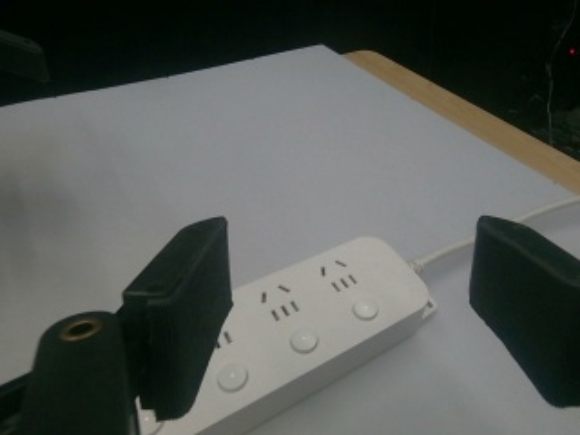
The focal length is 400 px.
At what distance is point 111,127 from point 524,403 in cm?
43.4

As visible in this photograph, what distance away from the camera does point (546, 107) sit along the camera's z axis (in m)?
1.824

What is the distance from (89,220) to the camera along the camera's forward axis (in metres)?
0.323

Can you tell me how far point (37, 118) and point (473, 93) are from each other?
1864mm

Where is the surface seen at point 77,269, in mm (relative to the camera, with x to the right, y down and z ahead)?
(-152, 37, 288)

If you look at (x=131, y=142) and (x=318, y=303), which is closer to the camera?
(x=318, y=303)

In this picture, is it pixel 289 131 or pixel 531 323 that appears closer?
pixel 531 323

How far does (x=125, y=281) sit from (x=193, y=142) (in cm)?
17.9

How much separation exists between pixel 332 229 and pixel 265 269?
0.225ft

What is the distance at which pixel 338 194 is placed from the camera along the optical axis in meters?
0.357

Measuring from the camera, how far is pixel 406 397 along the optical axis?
227 mm

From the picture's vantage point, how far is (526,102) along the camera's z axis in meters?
1.841

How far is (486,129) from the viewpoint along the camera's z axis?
466 millimetres

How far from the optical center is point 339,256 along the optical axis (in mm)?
262

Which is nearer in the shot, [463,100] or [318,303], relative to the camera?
[318,303]

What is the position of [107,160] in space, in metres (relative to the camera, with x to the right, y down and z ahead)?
(-0.172, -0.054, 0.382)

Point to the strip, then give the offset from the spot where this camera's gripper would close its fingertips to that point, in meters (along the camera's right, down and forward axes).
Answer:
(325, 318), offset (0.006, 0.052, 0.116)

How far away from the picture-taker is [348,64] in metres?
0.574
